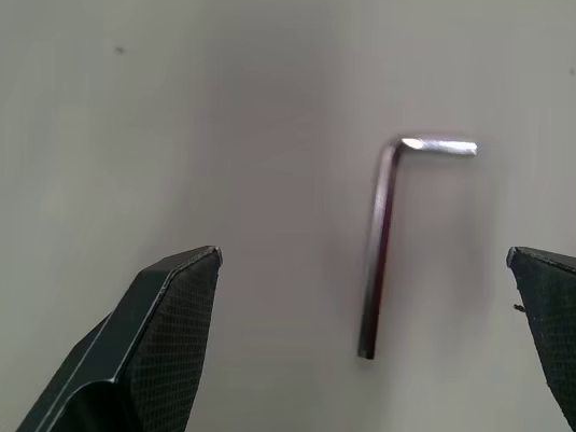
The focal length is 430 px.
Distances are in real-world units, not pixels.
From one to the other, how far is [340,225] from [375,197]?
0.55 inches

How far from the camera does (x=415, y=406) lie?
0.388ft

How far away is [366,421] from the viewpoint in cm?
11.9

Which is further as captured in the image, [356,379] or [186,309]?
[356,379]

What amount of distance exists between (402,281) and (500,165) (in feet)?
0.16

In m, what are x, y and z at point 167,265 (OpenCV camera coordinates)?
(-0.023, 0.009, 0.082)

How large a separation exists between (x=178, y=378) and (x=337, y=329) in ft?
0.21

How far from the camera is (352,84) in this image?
0.463 feet

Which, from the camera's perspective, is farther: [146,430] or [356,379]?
[356,379]

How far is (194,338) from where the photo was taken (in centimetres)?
8.2

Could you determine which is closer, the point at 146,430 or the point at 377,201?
the point at 146,430

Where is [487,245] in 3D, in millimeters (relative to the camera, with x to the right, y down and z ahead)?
(60, 9, 126)

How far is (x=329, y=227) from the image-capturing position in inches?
5.20

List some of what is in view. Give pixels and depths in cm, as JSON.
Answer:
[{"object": "loose hex key", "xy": [380, 250], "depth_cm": 13.0}]

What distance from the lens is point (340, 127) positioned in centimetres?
13.9

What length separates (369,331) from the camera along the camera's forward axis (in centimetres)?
12.5

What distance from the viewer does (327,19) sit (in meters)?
0.15

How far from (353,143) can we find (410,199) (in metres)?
0.03
